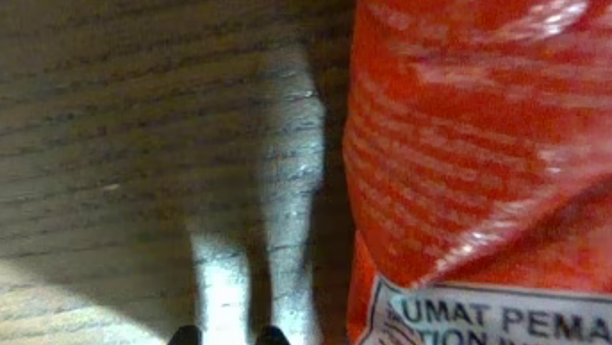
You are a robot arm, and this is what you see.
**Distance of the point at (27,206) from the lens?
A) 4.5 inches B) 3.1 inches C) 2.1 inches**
B)

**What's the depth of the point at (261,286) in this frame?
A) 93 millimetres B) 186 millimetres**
A)

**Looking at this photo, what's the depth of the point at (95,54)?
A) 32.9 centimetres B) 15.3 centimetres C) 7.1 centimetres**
C)

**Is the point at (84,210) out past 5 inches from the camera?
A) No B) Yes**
A)

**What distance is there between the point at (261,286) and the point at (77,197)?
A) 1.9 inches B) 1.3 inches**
B)

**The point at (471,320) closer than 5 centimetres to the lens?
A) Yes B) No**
B)

